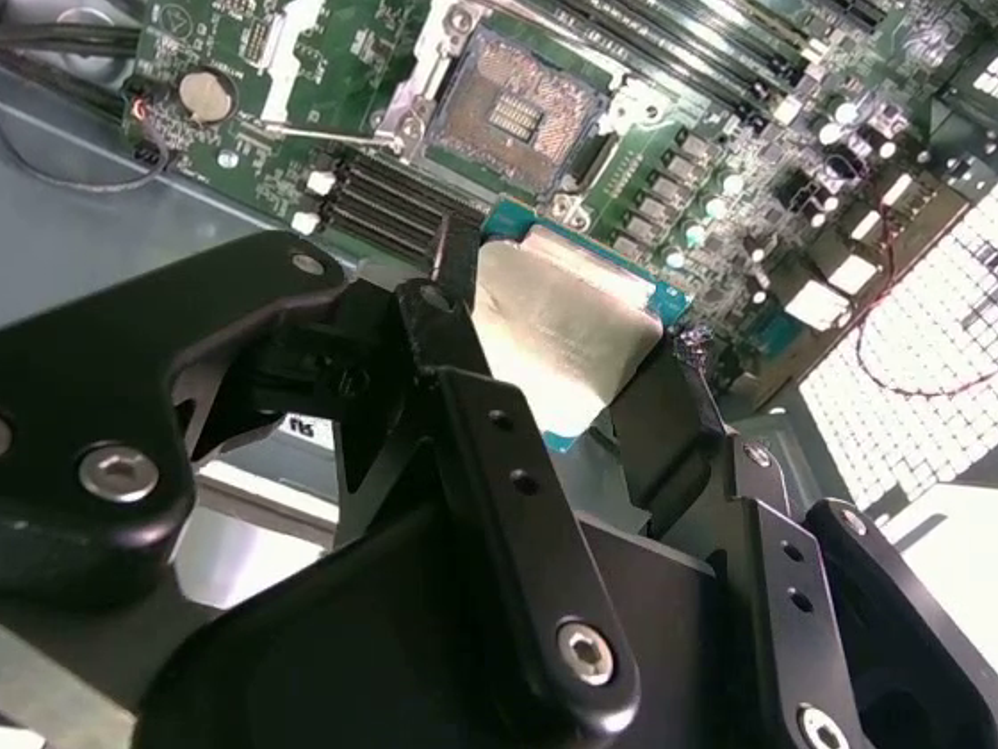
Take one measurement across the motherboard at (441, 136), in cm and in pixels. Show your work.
Real size ~ 32.8 cm
Endpoints: (130, 136), (925, 136)
Size in pixels = 925 - 130 = 795 px
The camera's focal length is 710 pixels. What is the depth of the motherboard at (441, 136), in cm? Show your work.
Distance from the camera = focal length * real size / size in pixels = 710 * 32.8 / 795 = 29.3 cm
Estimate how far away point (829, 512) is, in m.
0.111
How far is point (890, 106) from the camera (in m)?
0.280
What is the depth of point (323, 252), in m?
0.109
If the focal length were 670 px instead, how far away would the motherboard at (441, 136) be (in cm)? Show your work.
Distance from the camera = focal length * real size / size in pixels = 670 * 32.8 / 795 = 27.6 cm
